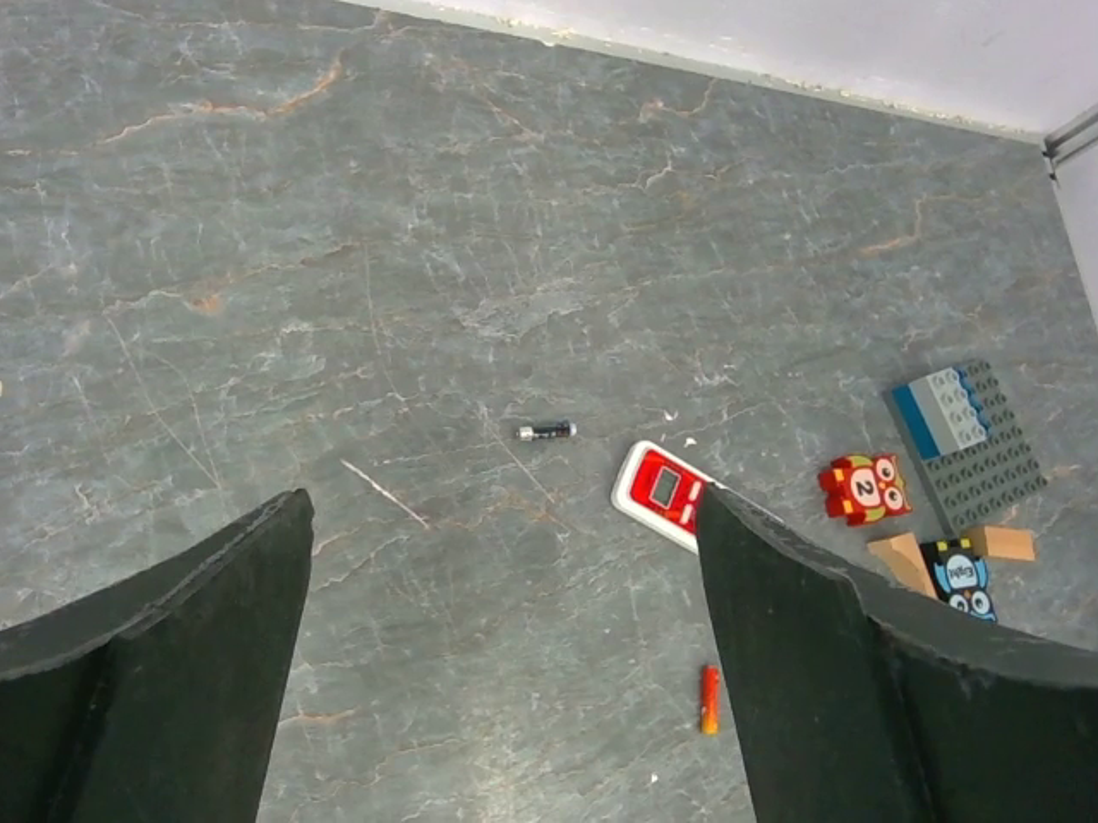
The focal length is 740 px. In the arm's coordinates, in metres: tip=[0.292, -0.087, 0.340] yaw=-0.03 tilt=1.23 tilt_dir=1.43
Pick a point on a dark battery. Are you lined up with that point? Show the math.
Dark battery: pixel (542, 431)
Going straight down, the gripper lands at: (347, 618)
Offset right in the image ≈ 0.124 m
Offset up in the image ≈ 0.128 m
Image right, in the arm's axes = (cos(yaw), sin(yaw)) = (cos(-0.03), sin(-0.03)) = (1.000, -0.030)
Image up, in the arm's axes = (-sin(yaw), cos(yaw)) = (0.030, 1.000)
Move = offset right * image right + offset up * image up = 0.124 * (1.000, -0.030) + 0.128 * (0.030, 1.000) = (0.128, 0.124) m
Target = tip + move = (0.292, -0.087) + (0.128, 0.124) = (0.420, 0.037) m
Length of the move = sqrt(0.128^2 + 0.124^2) = 0.178 m
Lined up (within 0.02 m)? 0.178 >= 0.02, so no
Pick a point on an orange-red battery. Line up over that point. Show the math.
Orange-red battery: pixel (709, 696)
Going straight down, the gripper lands at: (347, 618)
Offset right in the image ≈ 0.243 m
Offset up in the image ≈ -0.048 m
Image right, in the arm's axes = (cos(yaw), sin(yaw)) = (cos(-0.03), sin(-0.03)) = (1.000, -0.030)
Image up, in the arm's axes = (-sin(yaw), cos(yaw)) = (0.030, 1.000)
Move = offset right * image right + offset up * image up = 0.243 * (1.000, -0.030) + (-0.048) * (0.030, 1.000) = (0.242, -0.055) m
Target = tip + move = (0.292, -0.087) + (0.242, -0.055) = (0.534, -0.142) m
Length of the move = sqrt(0.242^2 + (-0.055)^2) = 0.248 m
Lined up to begin with (within 0.02 m)? 0.248 >= 0.02, so no
